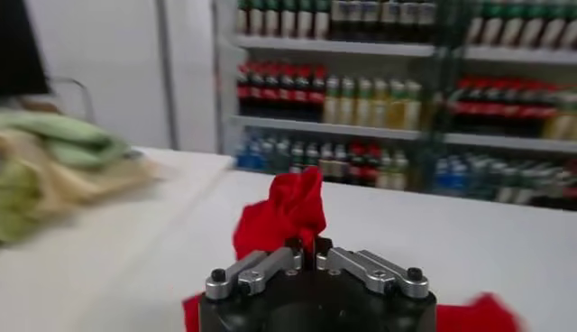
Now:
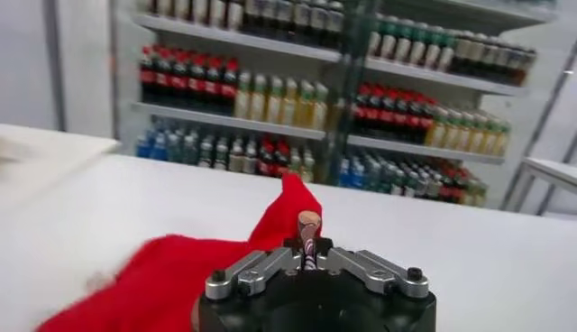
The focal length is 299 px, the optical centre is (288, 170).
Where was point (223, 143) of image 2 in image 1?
[313, 149]
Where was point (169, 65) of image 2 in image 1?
[261, 79]
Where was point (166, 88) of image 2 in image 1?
[260, 101]
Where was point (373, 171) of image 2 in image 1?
[475, 171]
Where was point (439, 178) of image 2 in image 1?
[561, 176]
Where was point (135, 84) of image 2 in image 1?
[234, 99]
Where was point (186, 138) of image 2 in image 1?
[278, 145]
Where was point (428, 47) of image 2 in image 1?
[547, 24]
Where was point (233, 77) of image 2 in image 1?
[321, 83]
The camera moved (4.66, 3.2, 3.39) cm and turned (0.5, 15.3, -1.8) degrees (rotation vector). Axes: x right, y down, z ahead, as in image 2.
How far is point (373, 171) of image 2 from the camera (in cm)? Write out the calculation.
Same point in image 1: (475, 171)
Lens distortion: small
Corrected for the turn = (475, 171) rotated by (-0.5, -15.3, 1.8) degrees = (378, 177)
Shift in y = 177 - 171 = 6 px, too small to triangulate
Estimated depth ≈ 151.1 cm
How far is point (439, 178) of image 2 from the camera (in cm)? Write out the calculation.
Same point in image 1: (561, 176)
Lens distortion: small
Corrected for the turn = (561, 176) rotated by (-0.5, -15.3, 1.8) degrees = (441, 183)
Shift in y = 183 - 178 = 5 px, too small to triangulate
Estimated depth ≈ 156.8 cm
